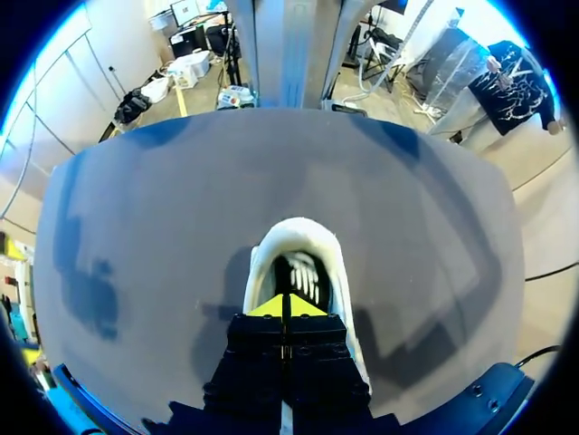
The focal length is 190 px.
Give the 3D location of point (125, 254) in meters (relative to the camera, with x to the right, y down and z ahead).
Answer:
(-0.240, 0.048, 0.204)

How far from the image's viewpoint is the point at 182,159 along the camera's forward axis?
0.251 metres

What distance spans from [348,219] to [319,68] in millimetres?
520

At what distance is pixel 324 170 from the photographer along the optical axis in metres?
0.253

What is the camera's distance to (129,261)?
0.661ft

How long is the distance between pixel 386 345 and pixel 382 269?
0.344 feet

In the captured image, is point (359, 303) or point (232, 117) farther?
point (232, 117)

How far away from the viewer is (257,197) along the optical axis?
23.7cm

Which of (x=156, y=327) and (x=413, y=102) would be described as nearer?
(x=156, y=327)

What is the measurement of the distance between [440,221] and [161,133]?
508 mm

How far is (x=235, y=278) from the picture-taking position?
20.7 centimetres

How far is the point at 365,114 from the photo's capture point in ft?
2.718

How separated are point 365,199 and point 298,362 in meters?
0.225

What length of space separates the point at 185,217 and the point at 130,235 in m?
0.104

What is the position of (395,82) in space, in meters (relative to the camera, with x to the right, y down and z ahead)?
(1.342, -1.736, 1.613)

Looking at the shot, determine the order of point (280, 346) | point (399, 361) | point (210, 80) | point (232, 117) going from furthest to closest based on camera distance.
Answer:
point (210, 80) → point (232, 117) → point (399, 361) → point (280, 346)

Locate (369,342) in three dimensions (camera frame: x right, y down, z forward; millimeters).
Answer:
(101, 149, 187)

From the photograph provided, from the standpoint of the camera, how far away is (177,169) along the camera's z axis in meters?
0.246

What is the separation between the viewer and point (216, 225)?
224 mm

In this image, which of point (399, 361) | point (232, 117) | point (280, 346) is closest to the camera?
point (280, 346)

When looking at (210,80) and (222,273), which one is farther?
(210,80)

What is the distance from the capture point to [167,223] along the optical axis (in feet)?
0.726

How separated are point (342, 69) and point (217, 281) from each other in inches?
91.33
